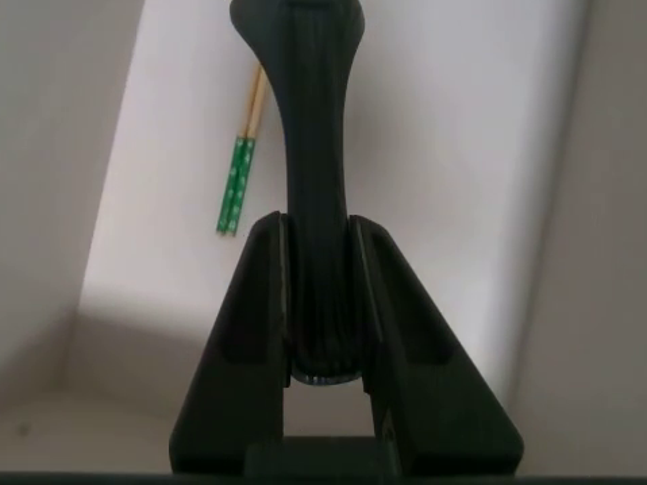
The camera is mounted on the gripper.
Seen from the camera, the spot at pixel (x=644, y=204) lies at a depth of 224 millimeters.
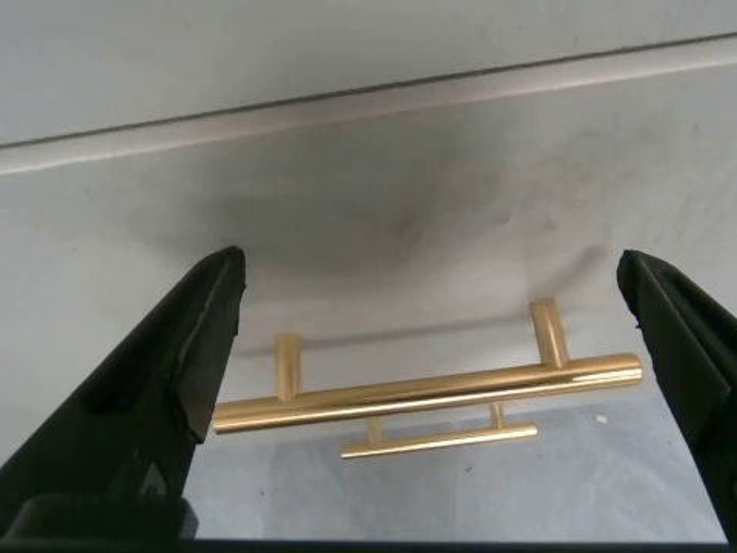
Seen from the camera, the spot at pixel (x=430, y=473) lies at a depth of 598 millimeters.
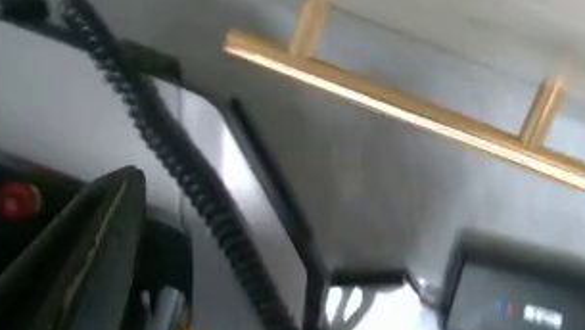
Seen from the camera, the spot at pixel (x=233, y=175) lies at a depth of 477 millimeters.
